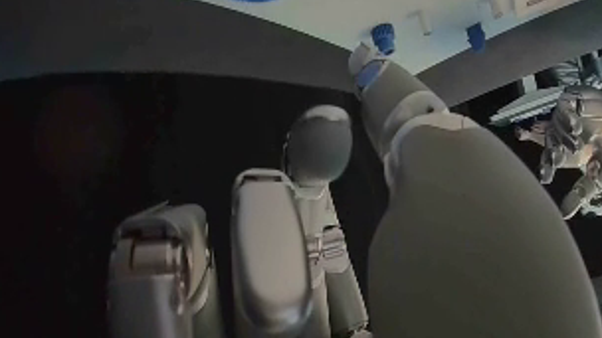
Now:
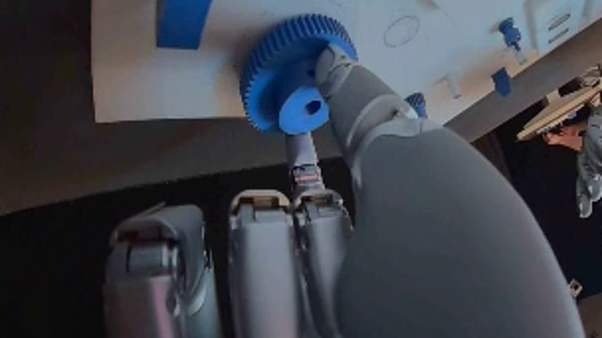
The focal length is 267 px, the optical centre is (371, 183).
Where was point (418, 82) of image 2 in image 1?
[389, 9]
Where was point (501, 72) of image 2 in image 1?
[477, 27]
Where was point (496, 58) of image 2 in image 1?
[471, 7]
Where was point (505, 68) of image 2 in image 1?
[481, 23]
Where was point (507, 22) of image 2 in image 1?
out of view
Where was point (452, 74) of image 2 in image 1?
[424, 10]
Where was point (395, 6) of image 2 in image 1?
out of view
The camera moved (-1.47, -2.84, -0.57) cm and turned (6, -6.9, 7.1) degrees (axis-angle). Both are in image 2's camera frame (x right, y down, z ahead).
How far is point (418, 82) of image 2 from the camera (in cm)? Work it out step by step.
Match in image 1: (389, 9)
Lens distortion: too large to triangulate
Estimated depth ~ 21.7 cm
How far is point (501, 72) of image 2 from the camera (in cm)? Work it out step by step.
Match in image 1: (477, 27)
Lens distortion: too large to triangulate
Estimated depth ~ 27.2 cm
